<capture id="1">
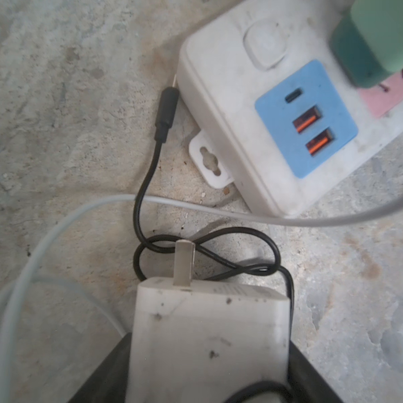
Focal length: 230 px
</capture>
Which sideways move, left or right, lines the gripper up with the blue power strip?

right

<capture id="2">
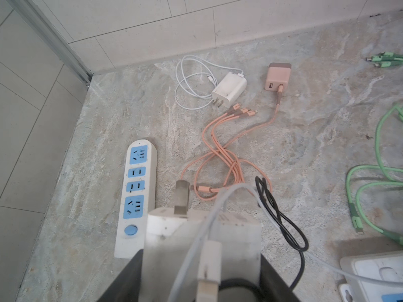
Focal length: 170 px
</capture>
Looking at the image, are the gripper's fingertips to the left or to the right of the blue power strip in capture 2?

right

